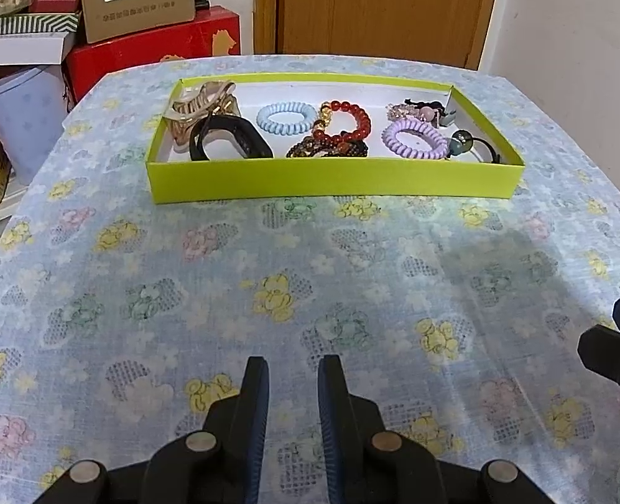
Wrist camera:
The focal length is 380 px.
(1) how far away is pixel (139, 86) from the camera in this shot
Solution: approximately 39.0 centimetres
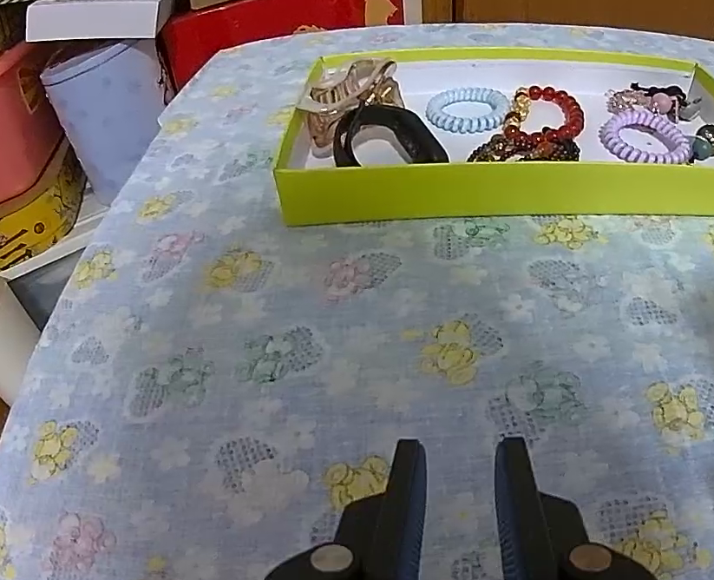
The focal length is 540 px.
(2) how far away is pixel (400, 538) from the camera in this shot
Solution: approximately 8.0 centimetres
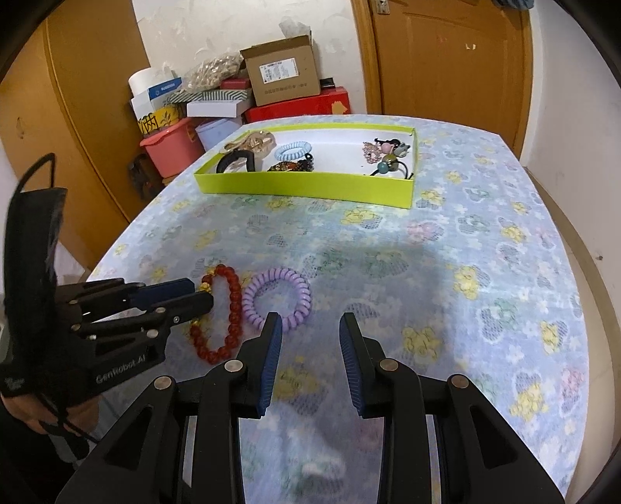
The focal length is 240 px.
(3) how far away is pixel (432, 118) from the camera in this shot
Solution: approximately 82.1 centimetres
